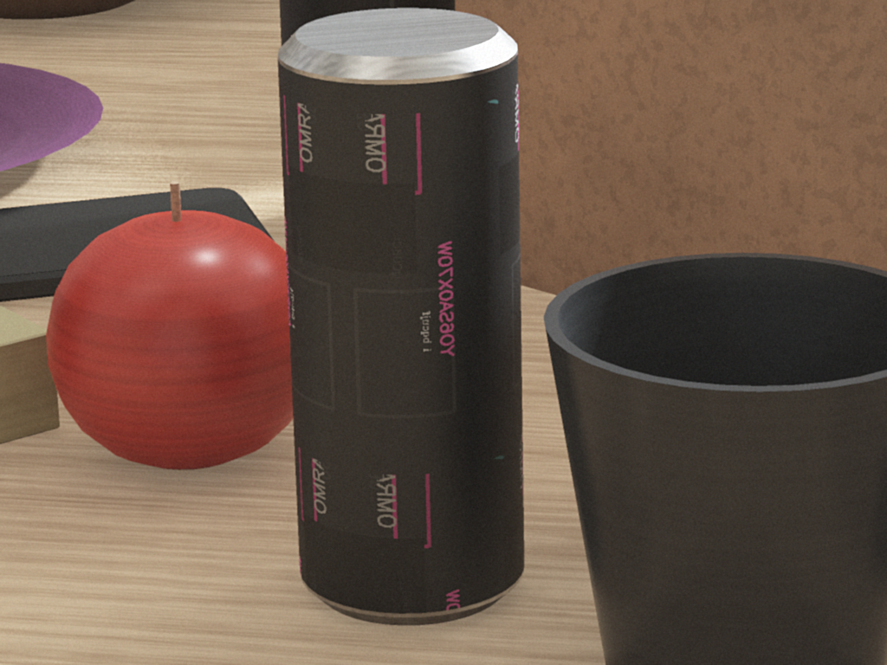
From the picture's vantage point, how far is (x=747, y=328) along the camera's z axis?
62.5cm

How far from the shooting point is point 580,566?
2.180 ft

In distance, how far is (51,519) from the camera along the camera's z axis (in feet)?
2.291

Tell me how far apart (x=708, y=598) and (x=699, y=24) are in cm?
25.8

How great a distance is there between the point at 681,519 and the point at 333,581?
105 mm

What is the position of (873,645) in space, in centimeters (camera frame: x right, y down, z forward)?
(9.1, 6.6, 58.7)

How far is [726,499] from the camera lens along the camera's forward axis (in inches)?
21.91

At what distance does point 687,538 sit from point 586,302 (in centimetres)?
6.7

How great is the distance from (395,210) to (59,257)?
294 millimetres

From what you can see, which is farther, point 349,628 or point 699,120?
point 699,120

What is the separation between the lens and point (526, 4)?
82.8 cm

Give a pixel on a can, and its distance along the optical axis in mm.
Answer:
(404, 311), 606 mm

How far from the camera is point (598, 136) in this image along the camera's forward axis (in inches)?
32.35

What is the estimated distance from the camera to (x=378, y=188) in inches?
23.49

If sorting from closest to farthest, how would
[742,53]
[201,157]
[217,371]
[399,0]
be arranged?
1. [217,371]
2. [742,53]
3. [399,0]
4. [201,157]

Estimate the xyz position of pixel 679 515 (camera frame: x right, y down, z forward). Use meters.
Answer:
(0.048, 0.037, 0.562)

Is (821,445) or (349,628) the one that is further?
(349,628)

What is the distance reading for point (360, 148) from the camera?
59.4 cm
